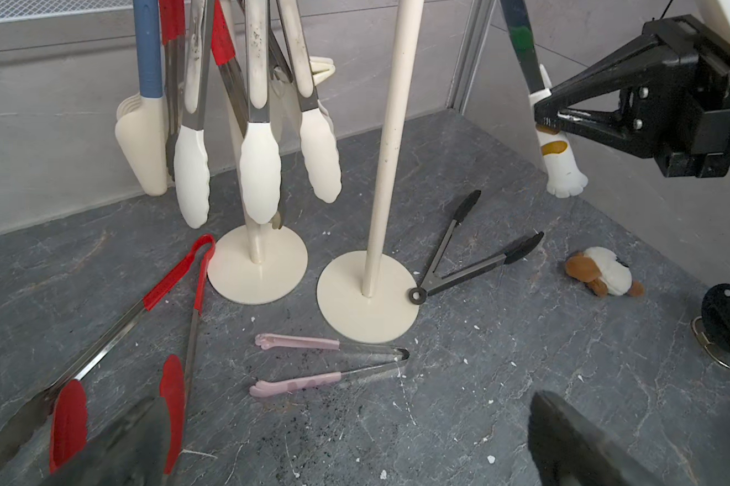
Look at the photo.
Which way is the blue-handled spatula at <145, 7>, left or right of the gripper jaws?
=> I'm going with left.
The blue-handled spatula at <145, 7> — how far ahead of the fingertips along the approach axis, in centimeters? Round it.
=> The blue-handled spatula at <145, 7> is 25 cm ahead.
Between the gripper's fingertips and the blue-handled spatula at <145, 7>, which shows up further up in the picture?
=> In the picture, the blue-handled spatula at <145, 7> appears further up.
